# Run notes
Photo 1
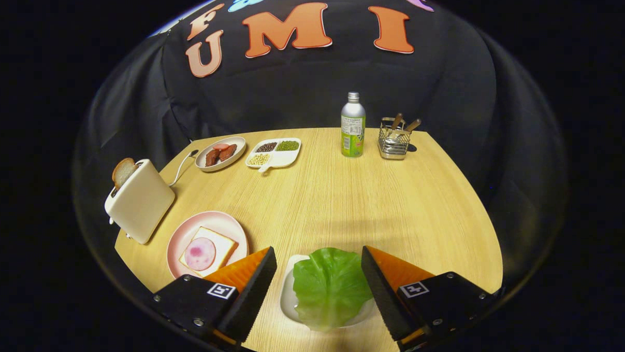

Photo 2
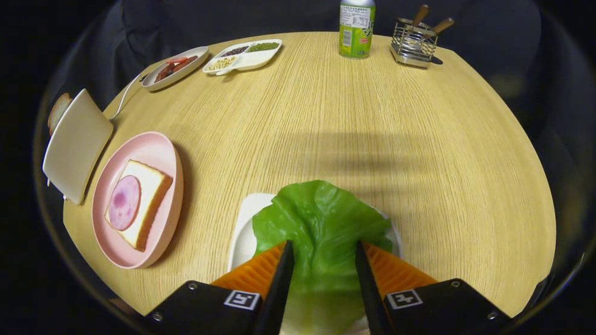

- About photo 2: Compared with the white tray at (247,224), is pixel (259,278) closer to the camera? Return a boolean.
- True
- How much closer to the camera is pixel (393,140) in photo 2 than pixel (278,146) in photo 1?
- 32.2 centimeters.
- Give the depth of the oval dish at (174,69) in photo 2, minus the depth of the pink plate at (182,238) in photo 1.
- 12.6 centimeters.
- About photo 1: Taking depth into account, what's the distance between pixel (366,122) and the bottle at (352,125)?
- ~31.7 centimeters.
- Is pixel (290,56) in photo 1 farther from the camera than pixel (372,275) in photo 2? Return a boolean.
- True
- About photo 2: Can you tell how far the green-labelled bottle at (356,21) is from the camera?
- ~24.0 centimeters.
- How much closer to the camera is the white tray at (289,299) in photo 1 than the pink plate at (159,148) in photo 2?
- 4.8 centimeters.
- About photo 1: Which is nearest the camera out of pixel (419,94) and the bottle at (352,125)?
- The bottle at (352,125).
